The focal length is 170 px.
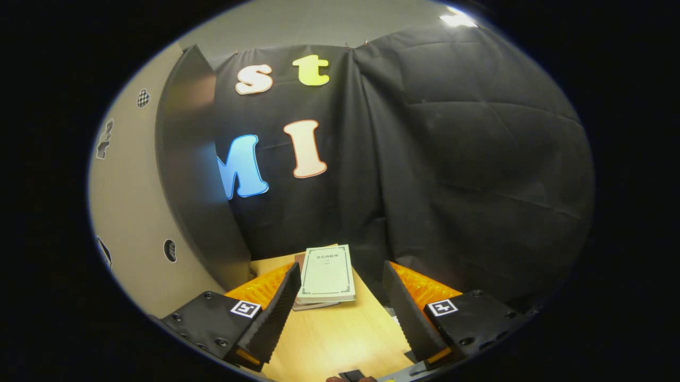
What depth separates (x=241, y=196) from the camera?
2.165 feet

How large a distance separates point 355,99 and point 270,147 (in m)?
0.49

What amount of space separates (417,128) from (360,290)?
755 millimetres

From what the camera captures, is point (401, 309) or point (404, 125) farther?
point (404, 125)

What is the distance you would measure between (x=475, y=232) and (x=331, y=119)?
85.8 centimetres

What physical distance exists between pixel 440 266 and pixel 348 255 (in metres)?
0.45

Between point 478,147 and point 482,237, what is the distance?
15.04 inches

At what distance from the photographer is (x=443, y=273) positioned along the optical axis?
0.59m

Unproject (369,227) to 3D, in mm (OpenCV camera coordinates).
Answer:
(151, 200, 878)

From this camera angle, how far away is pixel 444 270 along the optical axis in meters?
0.59

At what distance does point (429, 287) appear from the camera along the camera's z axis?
90 millimetres

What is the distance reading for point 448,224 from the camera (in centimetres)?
58.3

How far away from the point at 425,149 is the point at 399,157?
13.6 centimetres

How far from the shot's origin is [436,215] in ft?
2.07

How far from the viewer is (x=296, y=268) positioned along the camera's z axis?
0.434ft

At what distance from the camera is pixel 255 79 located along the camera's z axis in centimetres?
56.6

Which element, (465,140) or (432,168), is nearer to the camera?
(465,140)

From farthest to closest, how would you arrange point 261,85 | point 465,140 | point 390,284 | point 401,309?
point 261,85, point 465,140, point 390,284, point 401,309

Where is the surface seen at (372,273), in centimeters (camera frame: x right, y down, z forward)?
(18.1, 51.3, 86.5)

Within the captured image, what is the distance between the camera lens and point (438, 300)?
0.07 m

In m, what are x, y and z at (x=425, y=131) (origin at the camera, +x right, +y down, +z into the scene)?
(0.349, -0.295, 0.590)

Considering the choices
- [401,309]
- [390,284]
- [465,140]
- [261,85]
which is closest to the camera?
[401,309]
